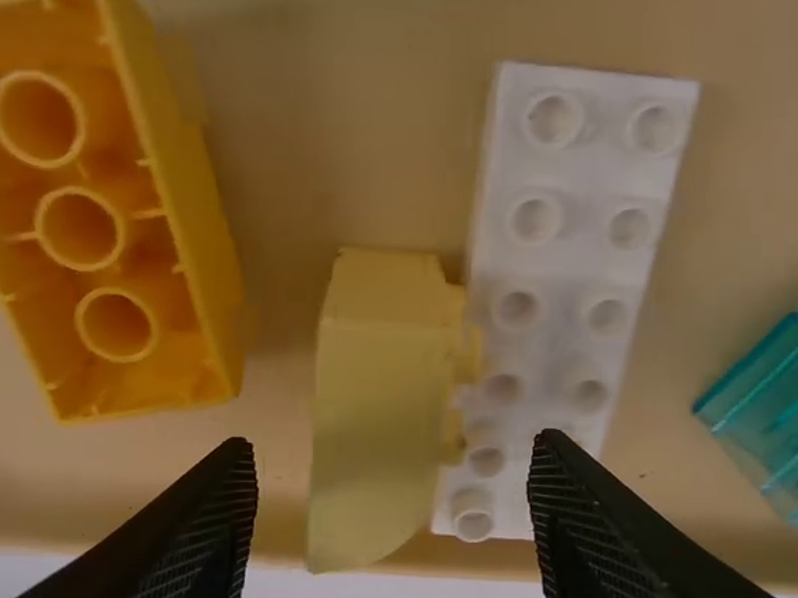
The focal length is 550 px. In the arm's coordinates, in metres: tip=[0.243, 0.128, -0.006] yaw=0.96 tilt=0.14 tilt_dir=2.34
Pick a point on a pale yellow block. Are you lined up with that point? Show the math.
Pale yellow block: at (378, 402)
Where the gripper would land: (395, 465)
Error right in the image: about -0.004 m
Error up in the image: about 0.016 m
Image right, in the arm's axes = (cos(yaw), sin(yaw)) = (cos(0.96), sin(0.96)) = (0.574, 0.819)
Image up, in the arm's axes = (-sin(yaw), cos(yaw)) = (-0.819, 0.574)
Move = error right * image right + error up * image up = -0.004 * (0.574, 0.819) + 0.016 * (-0.819, 0.574) = (-0.015, 0.006) m
New position = tip + move = (0.243, 0.128) + (-0.015, 0.006) = (0.228, 0.134) m
Distance to move = sqrt((-0.015)^2 + 0.006^2) = 0.016 m
Lined up (within 0.02 m)? 0.016 < 0.02, so yes
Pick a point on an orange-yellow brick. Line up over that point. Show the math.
Orange-yellow brick: at (197, 225)
Where the gripper would land: (395, 465)
Error right in the image: about -0.033 m
Error up in the image: about 0.040 m
Image right, in the arm's axes = (cos(yaw), sin(yaw)) = (cos(0.96), sin(0.96)) = (0.574, 0.819)
Image up, in the arm's axes = (-sin(yaw), cos(yaw)) = (-0.819, 0.574)
Move = error right * image right + error up * image up = -0.033 * (0.574, 0.819) + 0.040 * (-0.819, 0.574) = (-0.052, -0.004) m
New position = tip + move = (0.243, 0.128) + (-0.052, -0.004) = (0.191, 0.124) m
Distance to move = sqrt((-0.052)^2 + (-0.004)^2) = 0.052 m
Lined up to begin with (within 0.02 m)? 0.052 >= 0.02, so no
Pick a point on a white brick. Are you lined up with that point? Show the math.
White brick: at (572, 205)
Where the gripper would land: (395, 465)
Error right in the image: about 0.032 m
Error up in the image: about 0.041 m
Image right, in the arm's axes = (cos(yaw), sin(yaw)) = (cos(0.96), sin(0.96)) = (0.574, 0.819)
Image up, in the arm's axes = (-sin(yaw), cos(yaw)) = (-0.819, 0.574)
Move = error right * image right + error up * image up = 0.032 * (0.574, 0.819) + 0.041 * (-0.819, 0.574) = (-0.015, 0.050) m
New position = tip + move = (0.243, 0.128) + (-0.015, 0.050) = (0.228, 0.178) m
Distance to move = sqrt((-0.015)^2 + 0.050^2) = 0.052 m
Lined up (within 0.02 m)? 0.052 >= 0.02, so no
